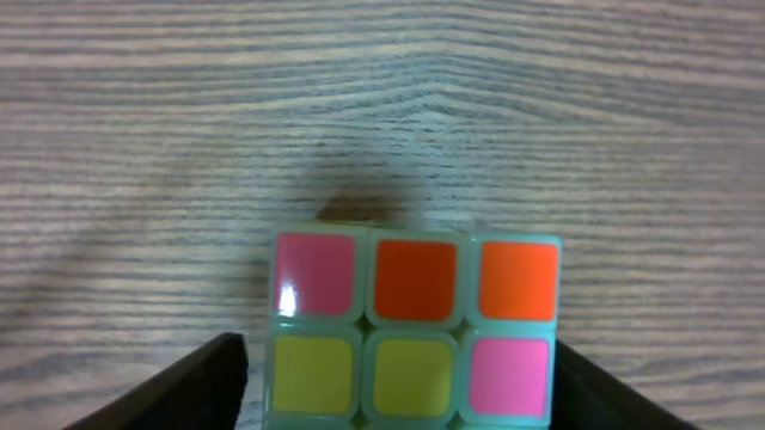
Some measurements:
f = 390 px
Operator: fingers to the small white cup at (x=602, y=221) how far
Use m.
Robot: No small white cup visible.
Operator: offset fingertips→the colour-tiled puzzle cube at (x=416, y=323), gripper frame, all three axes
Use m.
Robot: 0.007 meters right, then 0.023 meters up, then 0.015 meters back.
